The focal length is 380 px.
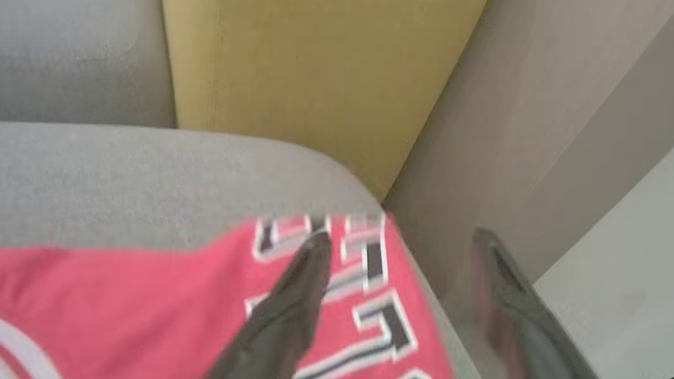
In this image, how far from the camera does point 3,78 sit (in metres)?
0.40

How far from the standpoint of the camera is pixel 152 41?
1.650 ft

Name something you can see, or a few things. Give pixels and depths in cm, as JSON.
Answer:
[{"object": "grey cushion", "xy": [54, 174], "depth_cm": 25.9}, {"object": "yellow cushion", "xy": [317, 18], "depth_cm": 37.7}, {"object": "folded red jersey", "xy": [133, 336], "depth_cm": 18.5}]

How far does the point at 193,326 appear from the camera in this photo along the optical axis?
0.645ft

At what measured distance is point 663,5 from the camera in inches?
11.81

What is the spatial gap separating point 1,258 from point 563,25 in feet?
1.60

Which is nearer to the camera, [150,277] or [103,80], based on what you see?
[150,277]

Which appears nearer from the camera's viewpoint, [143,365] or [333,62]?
[143,365]

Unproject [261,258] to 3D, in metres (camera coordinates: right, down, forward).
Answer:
(-0.046, 0.043, 0.241)

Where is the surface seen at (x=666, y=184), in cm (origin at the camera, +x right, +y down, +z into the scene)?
(41.2, -0.9, 41.8)

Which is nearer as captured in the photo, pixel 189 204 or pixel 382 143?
pixel 189 204

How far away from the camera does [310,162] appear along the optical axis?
374mm

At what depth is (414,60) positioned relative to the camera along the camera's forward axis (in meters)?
0.43

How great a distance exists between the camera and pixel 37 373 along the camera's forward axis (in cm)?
16.5

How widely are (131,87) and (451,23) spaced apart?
36.0 centimetres

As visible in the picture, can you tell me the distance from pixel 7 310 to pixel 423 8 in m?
0.40

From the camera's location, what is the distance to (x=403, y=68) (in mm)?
436

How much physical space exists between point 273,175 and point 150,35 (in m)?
0.30
